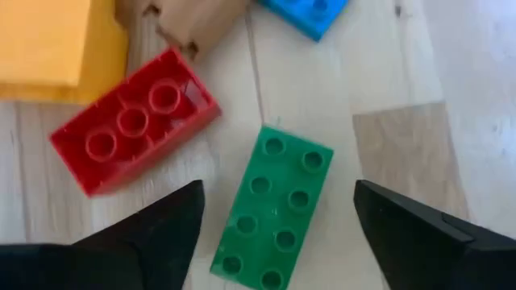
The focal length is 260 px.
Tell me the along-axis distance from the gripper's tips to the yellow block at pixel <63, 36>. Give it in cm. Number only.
1.1

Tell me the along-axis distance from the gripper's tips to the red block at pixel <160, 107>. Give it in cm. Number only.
0.9

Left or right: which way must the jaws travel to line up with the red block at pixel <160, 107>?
left

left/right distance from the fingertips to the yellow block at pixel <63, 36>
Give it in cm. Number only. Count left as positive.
8.5

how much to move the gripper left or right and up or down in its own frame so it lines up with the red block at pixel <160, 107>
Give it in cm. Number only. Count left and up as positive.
[5.1, 3.4]

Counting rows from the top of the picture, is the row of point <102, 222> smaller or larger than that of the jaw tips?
larger

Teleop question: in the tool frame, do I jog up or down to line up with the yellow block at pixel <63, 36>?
up

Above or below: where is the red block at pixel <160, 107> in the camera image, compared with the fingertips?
above

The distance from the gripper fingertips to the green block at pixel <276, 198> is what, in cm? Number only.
0.7

